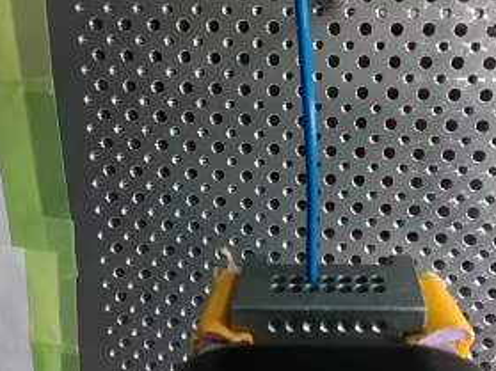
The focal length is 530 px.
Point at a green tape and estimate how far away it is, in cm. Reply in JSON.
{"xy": [31, 123], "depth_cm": 38.3}
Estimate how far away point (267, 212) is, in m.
0.39
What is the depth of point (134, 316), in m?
0.42
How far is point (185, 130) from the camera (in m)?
0.37
